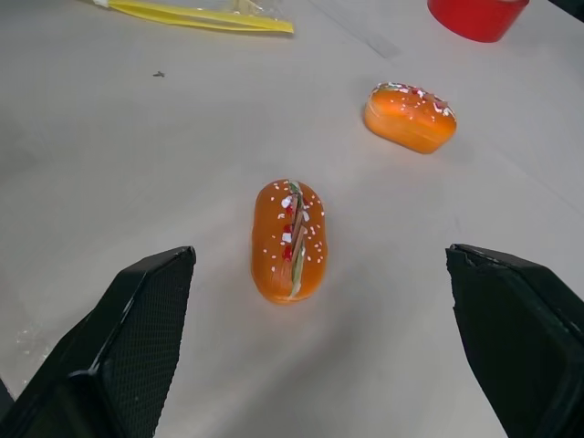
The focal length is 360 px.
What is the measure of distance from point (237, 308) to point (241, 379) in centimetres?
3.8

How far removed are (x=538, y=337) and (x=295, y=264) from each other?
13.9cm

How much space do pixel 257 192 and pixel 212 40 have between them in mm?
174

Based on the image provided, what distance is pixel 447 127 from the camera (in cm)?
29.4

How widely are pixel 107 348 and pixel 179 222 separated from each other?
172mm

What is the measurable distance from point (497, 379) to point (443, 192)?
239 mm

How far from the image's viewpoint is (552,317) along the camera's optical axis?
6.2 centimetres

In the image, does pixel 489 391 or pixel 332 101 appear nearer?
pixel 489 391

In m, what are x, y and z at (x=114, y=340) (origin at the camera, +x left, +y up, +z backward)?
(0.029, -0.020, -0.059)

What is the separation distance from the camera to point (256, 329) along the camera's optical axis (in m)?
0.198

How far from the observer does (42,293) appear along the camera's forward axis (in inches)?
7.21

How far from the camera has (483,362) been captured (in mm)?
79

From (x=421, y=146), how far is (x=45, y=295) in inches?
11.25

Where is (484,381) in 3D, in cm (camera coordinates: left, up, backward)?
(-4.3, -3.6, -7.8)

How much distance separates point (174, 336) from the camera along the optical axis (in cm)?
8.4

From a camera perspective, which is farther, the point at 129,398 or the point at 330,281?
the point at 330,281

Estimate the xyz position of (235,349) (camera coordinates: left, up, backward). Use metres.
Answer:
(0.027, -0.068, -0.188)

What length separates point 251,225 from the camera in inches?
9.32

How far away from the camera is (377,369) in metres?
0.195

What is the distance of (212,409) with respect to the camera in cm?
16.9

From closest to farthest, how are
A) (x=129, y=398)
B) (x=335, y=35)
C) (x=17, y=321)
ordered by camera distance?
(x=129, y=398)
(x=17, y=321)
(x=335, y=35)

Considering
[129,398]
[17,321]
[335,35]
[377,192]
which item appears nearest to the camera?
[129,398]
